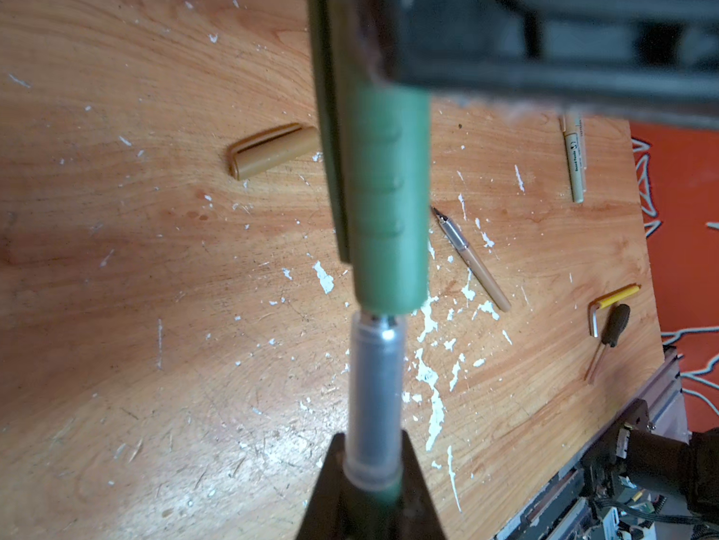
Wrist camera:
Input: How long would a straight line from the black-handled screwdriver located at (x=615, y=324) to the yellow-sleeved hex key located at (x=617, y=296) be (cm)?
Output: 4.4 cm
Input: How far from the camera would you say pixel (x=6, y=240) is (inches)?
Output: 5.2 in
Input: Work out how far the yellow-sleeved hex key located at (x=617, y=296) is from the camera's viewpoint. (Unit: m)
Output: 0.449 m
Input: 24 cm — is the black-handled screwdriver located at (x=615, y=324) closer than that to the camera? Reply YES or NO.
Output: NO
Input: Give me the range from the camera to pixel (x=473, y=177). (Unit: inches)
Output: 11.9 in
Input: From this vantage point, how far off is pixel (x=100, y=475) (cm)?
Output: 14.4 cm
